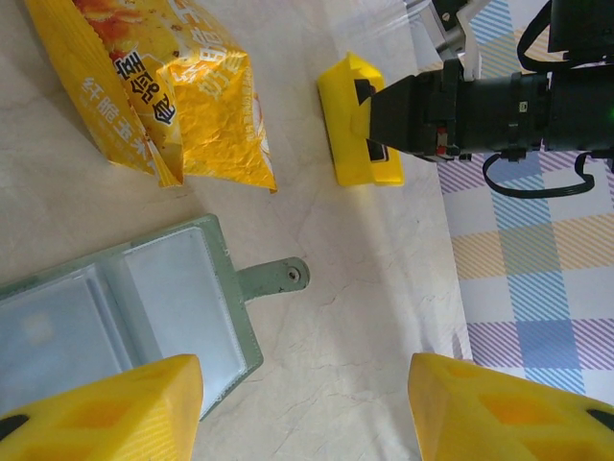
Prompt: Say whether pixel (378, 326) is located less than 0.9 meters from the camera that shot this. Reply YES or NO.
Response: YES.

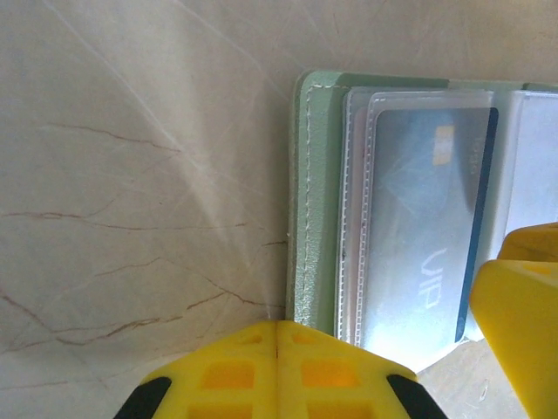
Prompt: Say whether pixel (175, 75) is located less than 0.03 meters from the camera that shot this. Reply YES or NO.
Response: NO.

